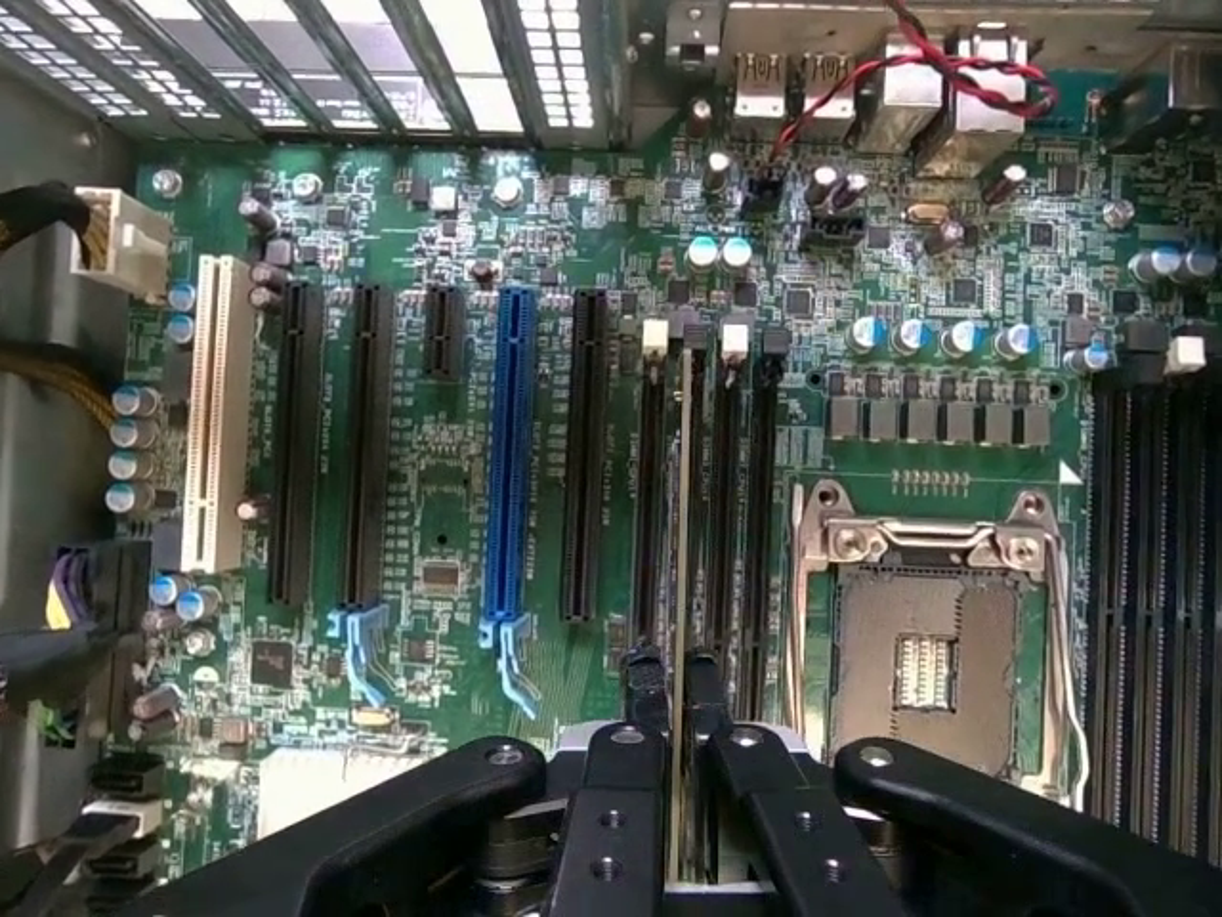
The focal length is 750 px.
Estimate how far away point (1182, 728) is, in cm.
19.9
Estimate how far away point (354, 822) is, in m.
0.085
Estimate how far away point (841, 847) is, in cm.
8.0
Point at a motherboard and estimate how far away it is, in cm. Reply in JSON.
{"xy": [554, 411], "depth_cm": 21.1}
